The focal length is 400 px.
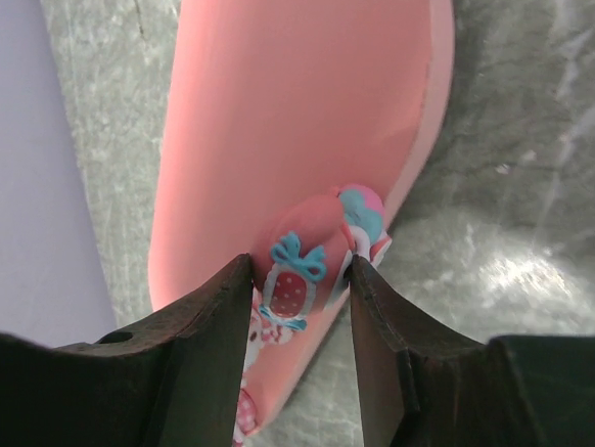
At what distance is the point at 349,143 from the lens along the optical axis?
17.2 centimetres

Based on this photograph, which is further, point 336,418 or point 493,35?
point 336,418

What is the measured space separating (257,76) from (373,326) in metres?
0.160

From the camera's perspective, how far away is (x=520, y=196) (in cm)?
15.1

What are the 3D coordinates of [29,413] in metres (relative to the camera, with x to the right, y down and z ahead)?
(-0.025, 0.018, 0.039)

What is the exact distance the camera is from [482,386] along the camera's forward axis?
35mm

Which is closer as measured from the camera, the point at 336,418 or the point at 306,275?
the point at 306,275

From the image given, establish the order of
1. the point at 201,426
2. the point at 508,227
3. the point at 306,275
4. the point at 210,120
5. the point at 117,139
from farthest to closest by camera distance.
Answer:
the point at 117,139 > the point at 210,120 > the point at 508,227 > the point at 306,275 > the point at 201,426

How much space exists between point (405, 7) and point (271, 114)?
86 millimetres

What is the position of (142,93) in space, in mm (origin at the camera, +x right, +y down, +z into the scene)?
(-142, -119, 371)

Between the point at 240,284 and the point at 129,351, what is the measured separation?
0.056m

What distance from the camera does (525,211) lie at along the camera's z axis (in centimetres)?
15.1

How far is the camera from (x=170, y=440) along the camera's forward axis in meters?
0.070

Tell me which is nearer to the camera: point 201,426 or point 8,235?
point 201,426

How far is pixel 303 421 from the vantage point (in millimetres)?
302

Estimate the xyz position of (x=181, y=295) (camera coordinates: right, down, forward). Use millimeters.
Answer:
(-96, 60, 340)

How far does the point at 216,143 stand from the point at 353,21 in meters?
0.121

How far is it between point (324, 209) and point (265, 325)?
0.098 meters

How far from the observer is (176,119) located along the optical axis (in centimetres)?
27.7

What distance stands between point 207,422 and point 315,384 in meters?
0.210

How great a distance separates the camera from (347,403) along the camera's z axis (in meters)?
0.259

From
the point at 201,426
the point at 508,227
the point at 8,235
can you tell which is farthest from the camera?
the point at 8,235

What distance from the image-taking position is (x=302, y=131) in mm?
192
